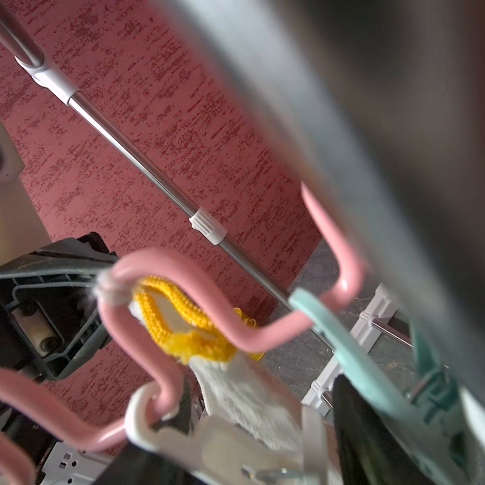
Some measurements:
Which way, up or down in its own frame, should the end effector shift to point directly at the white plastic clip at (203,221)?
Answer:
down
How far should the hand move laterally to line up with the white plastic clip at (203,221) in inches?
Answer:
left by 3.2 in
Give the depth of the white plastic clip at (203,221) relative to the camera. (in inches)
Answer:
~14.8 in
